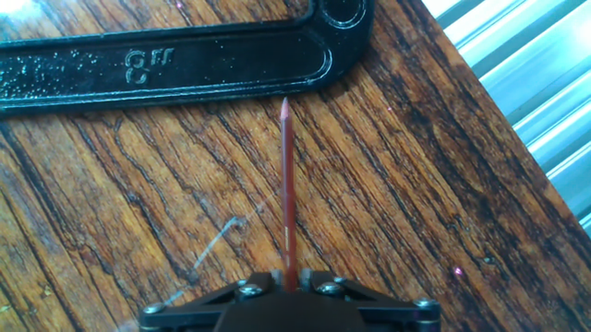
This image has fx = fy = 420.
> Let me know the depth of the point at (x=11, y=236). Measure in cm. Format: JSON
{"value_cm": 27}
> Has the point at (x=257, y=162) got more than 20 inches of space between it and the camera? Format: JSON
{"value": false}
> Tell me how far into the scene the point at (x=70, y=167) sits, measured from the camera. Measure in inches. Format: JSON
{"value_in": 11}
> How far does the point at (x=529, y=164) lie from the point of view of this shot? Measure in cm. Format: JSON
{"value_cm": 27}
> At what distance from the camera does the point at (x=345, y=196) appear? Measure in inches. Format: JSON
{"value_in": 11}
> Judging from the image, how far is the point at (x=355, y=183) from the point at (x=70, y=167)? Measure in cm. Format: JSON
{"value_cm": 18}
